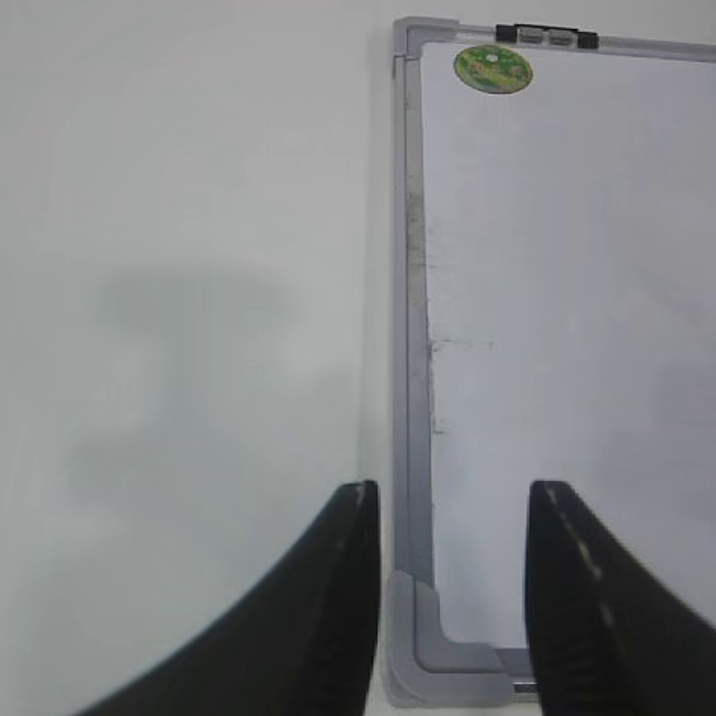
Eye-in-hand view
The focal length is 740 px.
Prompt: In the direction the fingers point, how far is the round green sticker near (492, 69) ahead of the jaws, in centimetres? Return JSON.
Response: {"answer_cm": 40.6}

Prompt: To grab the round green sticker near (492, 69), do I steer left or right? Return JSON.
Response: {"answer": "right"}

